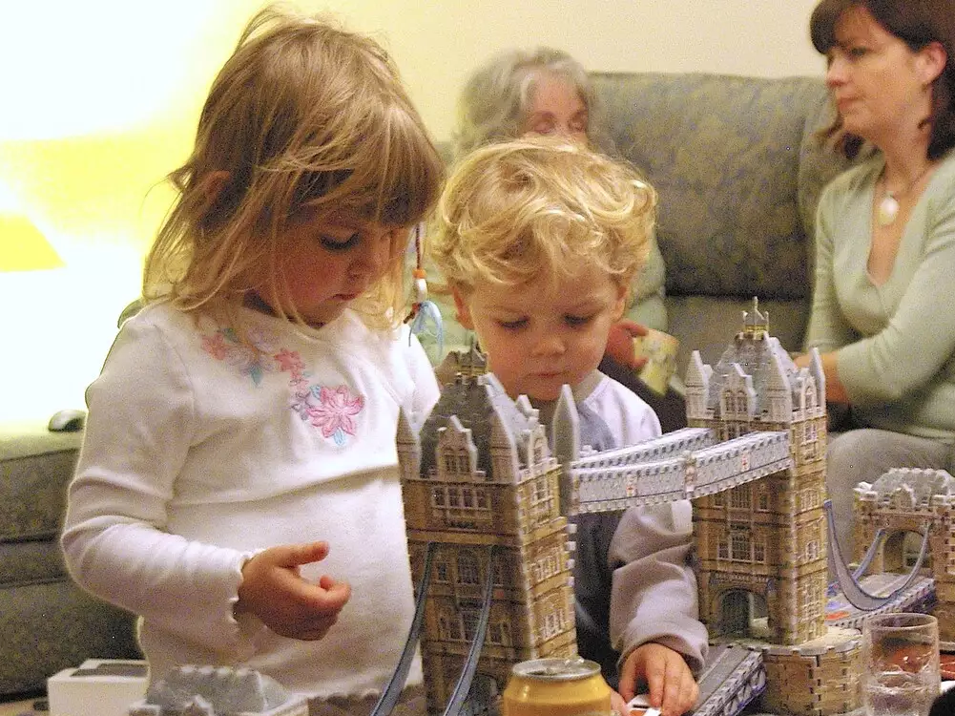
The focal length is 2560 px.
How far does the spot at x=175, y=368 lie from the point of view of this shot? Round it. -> Somewhere near 74 inches.
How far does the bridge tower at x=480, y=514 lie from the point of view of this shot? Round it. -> Somewhere near 64 inches.
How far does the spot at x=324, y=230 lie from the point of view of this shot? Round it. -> Somewhere near 74 inches.
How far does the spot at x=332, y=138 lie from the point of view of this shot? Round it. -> Somewhere near 72 inches.
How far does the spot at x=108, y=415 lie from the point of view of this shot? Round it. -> Somewhere near 73 inches.
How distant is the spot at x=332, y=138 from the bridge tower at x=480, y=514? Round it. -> It's about 14 inches.
